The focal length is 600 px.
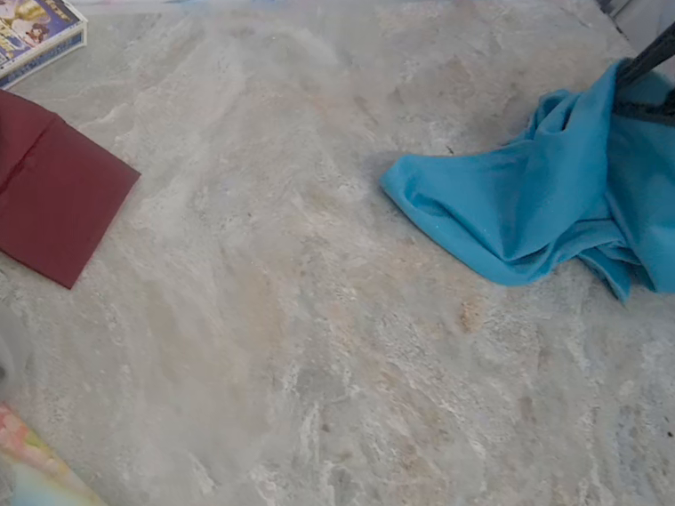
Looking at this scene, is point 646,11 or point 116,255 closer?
point 116,255

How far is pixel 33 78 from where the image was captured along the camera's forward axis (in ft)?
1.206

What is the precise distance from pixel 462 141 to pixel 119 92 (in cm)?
28.6

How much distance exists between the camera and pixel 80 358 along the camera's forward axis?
30.1 centimetres

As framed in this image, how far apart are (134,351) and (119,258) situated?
56 millimetres

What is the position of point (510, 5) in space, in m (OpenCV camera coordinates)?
(0.159, -0.234, 0.677)

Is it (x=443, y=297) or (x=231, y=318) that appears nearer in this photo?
(x=231, y=318)

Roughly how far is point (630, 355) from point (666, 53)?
0.632ft

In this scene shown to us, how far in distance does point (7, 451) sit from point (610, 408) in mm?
389

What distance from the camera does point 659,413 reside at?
48.6cm

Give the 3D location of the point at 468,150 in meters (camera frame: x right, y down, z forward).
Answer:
(0.096, -0.078, 0.538)

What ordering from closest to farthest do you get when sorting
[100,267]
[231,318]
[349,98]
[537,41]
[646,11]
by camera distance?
[100,267], [231,318], [349,98], [537,41], [646,11]

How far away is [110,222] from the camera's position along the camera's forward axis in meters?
0.343

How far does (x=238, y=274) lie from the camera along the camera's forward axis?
1.232 feet

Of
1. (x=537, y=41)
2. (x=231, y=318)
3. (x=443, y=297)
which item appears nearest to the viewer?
(x=231, y=318)

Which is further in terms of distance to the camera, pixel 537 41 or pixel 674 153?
pixel 537 41

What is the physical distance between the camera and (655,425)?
0.479 meters

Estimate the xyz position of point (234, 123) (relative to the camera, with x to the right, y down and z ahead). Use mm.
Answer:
(-79, -89, 434)

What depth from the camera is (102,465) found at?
0.930 feet

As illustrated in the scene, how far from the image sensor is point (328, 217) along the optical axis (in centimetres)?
43.3

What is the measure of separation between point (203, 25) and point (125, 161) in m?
0.151

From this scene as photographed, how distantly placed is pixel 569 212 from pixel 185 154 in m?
0.266

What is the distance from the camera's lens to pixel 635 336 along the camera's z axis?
1.683ft
